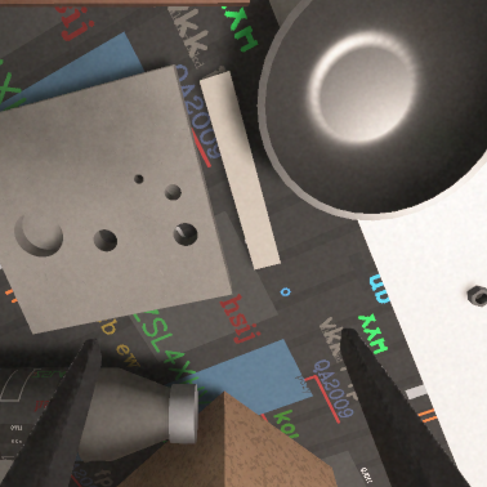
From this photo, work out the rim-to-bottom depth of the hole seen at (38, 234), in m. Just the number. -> 0.01
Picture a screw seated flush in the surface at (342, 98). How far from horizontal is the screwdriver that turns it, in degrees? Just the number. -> 90
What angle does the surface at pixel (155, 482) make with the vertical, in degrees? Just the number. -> 0
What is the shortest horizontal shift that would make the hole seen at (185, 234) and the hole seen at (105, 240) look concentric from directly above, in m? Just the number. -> 0.04
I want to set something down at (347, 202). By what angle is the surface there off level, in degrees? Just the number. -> 66
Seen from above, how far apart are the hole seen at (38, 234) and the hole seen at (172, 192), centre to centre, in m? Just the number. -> 0.07
